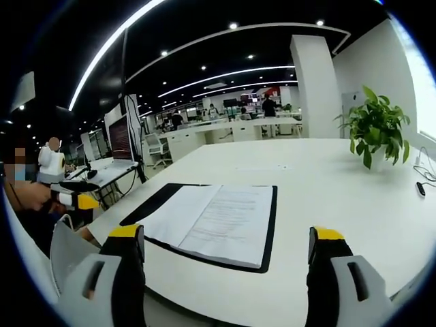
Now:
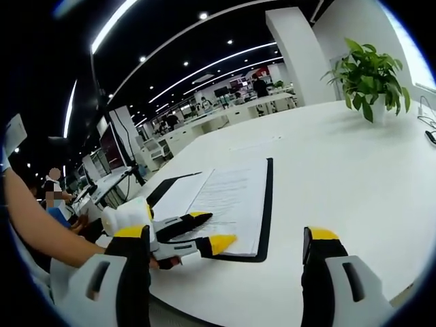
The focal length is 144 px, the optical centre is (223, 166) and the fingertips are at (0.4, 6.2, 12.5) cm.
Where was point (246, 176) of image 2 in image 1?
[254, 199]
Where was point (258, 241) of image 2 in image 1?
[262, 256]
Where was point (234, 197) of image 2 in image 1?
[242, 216]
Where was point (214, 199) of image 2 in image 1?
[222, 214]
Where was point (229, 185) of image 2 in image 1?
[237, 204]
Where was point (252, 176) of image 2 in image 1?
[259, 200]
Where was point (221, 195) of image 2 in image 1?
[229, 212]
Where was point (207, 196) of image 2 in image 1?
[216, 210]
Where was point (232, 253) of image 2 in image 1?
[238, 263]
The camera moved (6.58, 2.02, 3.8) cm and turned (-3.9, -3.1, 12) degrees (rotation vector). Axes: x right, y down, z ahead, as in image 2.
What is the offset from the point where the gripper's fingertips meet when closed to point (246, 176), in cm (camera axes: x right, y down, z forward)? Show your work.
In image 1: (254, 199)
Lens distortion: small
Without the rotation = (254, 199) rotated by (3.9, 3.1, -12) degrees = (267, 181)
Shift in x = 267 − 246 = 21 px
Pixels from centre = 267 − 223 = 44 px
Depth = (focal length × move right − pixels from centre × move ahead) / shift = (144 × 6.58 − 44 × 3.8) / 21 = (947.52 − 167.2) / 21 = 780.32 / 21 = 37.2 cm
Right of the camera ≈ 6.1 cm
Down from the camera ≈ 2.4 cm
Offset = (right, down, depth) − fingertips = (6.1, 2.4, 37.2) − (0.4, 6.2, 12.5) = (5.7, -3.8, 24.7) cm
If I closed now, would that point be between the fingertips? no
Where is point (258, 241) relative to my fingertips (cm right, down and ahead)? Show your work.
In image 1: (262, 256)
Lens distortion: too large to triangulate
Depth ≈ 19.8 cm
Right of the camera ≈ 5.4 cm
Down from the camera ≈ 11.6 cm
Offset = (right, down, depth) − fingertips = (5.4, 11.6, 19.8) − (0.4, 6.2, 12.5) = (5.0, 5.4, 7.3) cm
If I closed now, would that point be between the fingertips? no
